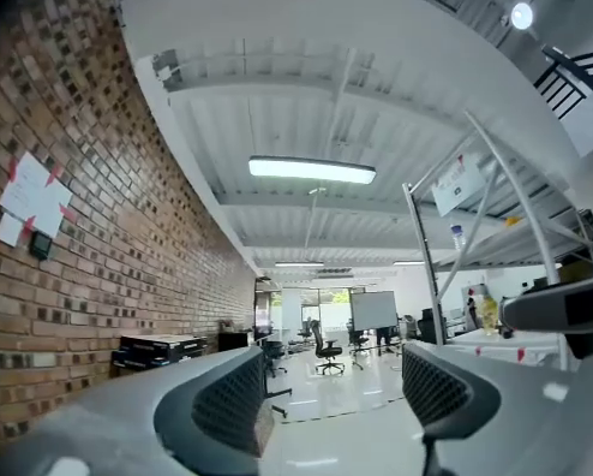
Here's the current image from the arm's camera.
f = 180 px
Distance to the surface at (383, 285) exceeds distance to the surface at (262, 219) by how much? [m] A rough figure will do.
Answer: 0.9
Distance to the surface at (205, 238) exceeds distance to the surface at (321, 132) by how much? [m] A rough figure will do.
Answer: 0.4
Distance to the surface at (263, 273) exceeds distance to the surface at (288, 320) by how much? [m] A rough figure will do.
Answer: 0.9
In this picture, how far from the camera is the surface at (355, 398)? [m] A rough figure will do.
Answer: 1.9
